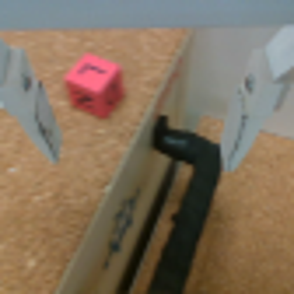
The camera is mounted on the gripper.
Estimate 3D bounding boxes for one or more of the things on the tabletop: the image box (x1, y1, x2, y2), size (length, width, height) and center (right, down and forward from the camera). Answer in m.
- pink cube: [66, 52, 122, 119], [0.037, 0.035, 0.037], [-0.043, -0.050, 0.315] m

